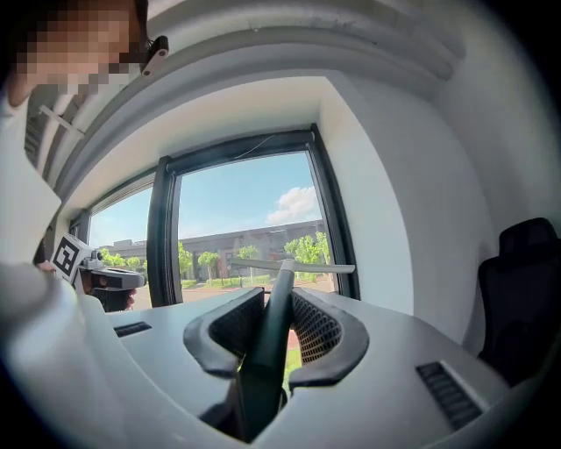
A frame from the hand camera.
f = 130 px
[request] Between pixel 332,233 and pixel 370,147, what's the distance?
[a] 102.9 cm
[b] 35.1 cm
[c] 60.1 cm
[reply] [b]
[request] Estimate depth: pixel 233,151.
[a] 61.5 cm
[b] 104.7 cm
[reply] [a]
[request] how far away is pixel 370,147 from the camera in this shot
[a] 54.9 cm
[b] 15.6 cm
[c] 8.3 cm
[d] 29.3 cm
[reply] [d]
[request] For pixel 332,233 and pixel 172,155, whose distance to the camera is larger?
[a] pixel 172,155
[b] pixel 332,233
[reply] [a]
